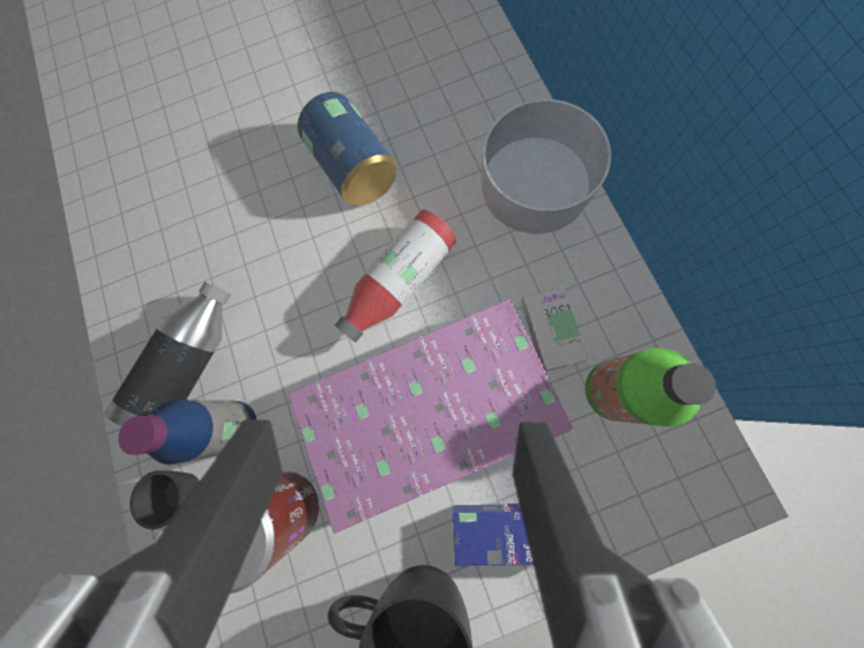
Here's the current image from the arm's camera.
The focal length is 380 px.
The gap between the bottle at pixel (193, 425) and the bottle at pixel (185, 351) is 2.3 cm.
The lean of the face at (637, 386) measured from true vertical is 35 deg.
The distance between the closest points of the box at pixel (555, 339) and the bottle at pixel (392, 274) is 9.7 cm.
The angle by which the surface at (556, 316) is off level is 0 deg.
